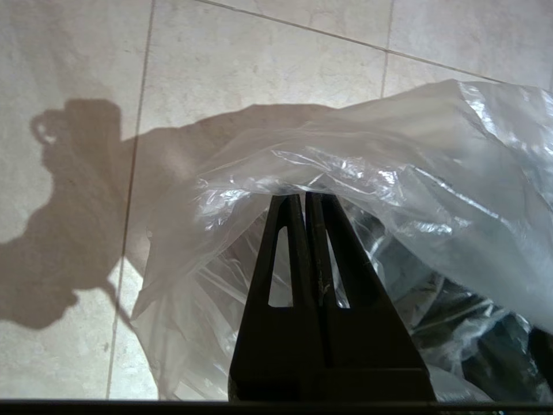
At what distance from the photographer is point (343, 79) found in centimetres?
50.0

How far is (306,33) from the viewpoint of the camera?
0.478m

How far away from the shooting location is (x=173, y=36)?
43.0cm

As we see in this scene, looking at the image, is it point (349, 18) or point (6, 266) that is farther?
point (349, 18)

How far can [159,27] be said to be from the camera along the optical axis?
424 mm

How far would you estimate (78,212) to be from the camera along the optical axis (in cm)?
41.6

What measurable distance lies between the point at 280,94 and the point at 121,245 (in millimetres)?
270

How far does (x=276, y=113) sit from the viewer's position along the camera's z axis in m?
0.478

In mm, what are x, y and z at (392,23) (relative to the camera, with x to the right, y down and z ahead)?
(156, -250, 512)

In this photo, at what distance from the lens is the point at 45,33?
0.390m

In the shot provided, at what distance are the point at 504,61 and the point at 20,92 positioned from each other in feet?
2.137

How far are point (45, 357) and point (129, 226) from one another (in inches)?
6.73

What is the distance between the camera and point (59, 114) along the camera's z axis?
404 millimetres

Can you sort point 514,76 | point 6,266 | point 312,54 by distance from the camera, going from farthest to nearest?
point 514,76 > point 312,54 > point 6,266

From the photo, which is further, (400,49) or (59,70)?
(400,49)

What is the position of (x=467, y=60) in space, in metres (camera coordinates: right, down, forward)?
(0.278, -0.214, 0.552)

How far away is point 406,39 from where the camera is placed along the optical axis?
520 millimetres

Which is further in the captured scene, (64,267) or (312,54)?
(312,54)

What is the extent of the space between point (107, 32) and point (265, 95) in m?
0.191

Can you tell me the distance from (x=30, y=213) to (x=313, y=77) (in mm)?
373

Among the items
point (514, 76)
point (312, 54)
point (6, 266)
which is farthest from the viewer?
point (514, 76)

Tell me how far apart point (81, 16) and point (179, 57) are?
0.108 metres

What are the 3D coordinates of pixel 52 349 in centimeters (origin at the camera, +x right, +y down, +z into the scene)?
(-25.2, 15.9, 40.9)
